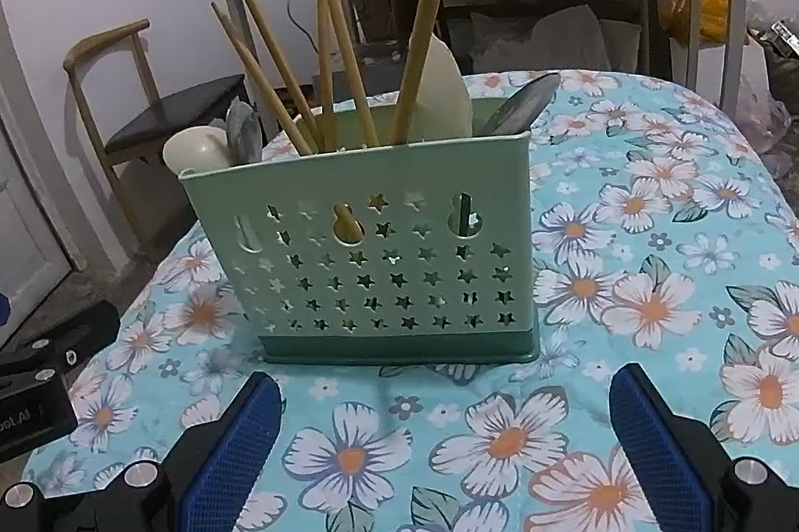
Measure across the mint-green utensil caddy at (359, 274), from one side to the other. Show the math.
Actual span: about 14.7 cm
Opposite edges: (358, 125), (360, 363)
Span in pixels = sqrt((360 - 358)^2 + (363 - 125)^2) = 238 px
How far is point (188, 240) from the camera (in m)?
0.434
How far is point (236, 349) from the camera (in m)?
0.318
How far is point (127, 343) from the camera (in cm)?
33.1
